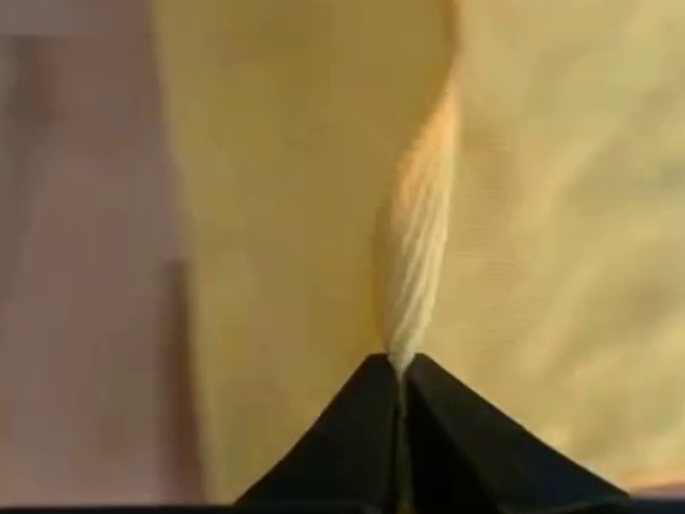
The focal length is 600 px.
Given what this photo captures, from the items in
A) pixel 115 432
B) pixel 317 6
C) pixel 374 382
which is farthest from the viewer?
pixel 317 6

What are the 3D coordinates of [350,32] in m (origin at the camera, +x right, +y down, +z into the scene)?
(0.002, -0.069, 0.187)

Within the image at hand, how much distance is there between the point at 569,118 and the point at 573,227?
3.6 cm

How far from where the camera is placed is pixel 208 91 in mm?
178

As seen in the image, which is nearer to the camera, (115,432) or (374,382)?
(374,382)

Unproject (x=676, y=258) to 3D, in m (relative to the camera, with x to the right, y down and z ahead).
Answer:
(0.110, 0.001, 0.198)

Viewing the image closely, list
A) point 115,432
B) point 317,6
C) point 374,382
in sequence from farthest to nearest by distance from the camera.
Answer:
1. point 317,6
2. point 115,432
3. point 374,382

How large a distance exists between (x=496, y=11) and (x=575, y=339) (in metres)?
0.108

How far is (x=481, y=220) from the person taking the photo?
187 mm

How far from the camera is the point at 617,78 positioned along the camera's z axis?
0.201 meters

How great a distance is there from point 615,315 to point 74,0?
0.190 meters

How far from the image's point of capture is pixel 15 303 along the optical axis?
0.163 metres

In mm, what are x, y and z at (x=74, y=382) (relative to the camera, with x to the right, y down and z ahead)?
(-74, 35, 163)

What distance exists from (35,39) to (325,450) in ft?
0.516

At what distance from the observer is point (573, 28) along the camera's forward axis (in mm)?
200

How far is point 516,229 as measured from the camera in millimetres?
189

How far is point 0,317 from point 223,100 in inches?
3.43

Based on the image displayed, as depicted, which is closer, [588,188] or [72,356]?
[72,356]

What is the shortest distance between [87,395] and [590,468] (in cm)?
15.2

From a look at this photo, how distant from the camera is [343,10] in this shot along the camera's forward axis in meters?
0.187

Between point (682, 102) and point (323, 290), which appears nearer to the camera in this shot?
point (323, 290)

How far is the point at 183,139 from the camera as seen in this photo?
0.574 ft

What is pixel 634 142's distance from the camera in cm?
19.9
